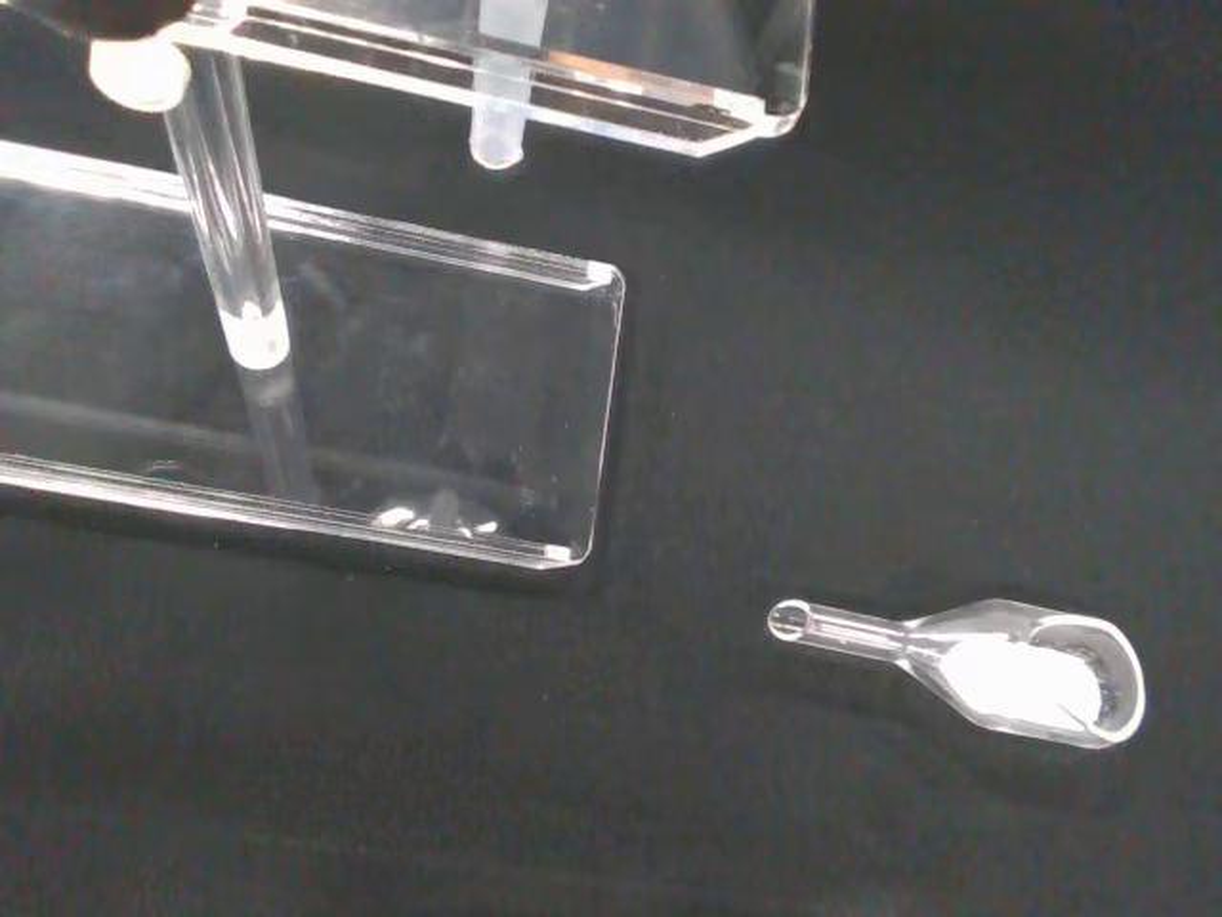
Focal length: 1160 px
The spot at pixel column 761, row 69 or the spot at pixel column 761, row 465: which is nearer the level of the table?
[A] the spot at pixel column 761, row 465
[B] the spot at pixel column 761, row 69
[A]

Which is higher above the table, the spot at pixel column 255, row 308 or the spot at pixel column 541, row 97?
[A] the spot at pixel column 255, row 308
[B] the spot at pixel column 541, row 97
[B]

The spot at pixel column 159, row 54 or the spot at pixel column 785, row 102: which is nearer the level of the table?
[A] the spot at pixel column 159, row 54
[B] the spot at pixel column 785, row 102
[A]

